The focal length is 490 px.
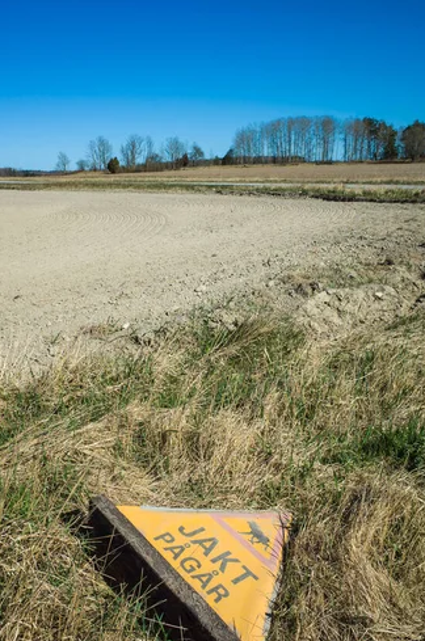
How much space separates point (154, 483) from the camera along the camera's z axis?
2.73 m

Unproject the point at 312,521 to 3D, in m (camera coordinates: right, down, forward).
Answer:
(0.50, 1.01, 2.43)

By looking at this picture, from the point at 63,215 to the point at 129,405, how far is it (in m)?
14.4

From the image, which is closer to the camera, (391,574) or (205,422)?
(391,574)

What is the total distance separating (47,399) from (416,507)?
233 centimetres

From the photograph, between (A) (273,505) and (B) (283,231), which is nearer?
(A) (273,505)

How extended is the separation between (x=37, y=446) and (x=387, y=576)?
1880 millimetres

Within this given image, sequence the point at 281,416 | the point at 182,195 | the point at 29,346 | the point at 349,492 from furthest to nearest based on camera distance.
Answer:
the point at 182,195 > the point at 29,346 > the point at 281,416 > the point at 349,492

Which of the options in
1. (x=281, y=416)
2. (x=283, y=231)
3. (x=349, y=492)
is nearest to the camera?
(x=349, y=492)

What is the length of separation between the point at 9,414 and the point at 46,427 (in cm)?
39

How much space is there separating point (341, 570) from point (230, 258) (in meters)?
7.09

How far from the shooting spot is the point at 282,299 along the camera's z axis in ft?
19.1

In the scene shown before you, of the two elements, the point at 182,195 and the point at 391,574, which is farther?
the point at 182,195

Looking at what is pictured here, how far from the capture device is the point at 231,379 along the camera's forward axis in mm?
3693

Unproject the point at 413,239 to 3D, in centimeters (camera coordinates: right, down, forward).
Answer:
(385, -155, 945)

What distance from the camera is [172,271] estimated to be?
25.9ft

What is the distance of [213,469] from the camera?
2807 mm

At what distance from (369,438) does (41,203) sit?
21.0 m

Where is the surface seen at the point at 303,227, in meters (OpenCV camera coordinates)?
(2.31, -2.35, 12.49)

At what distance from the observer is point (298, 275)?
6.89 m

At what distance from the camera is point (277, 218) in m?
14.5

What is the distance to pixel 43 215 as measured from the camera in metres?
16.5

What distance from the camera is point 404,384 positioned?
379cm
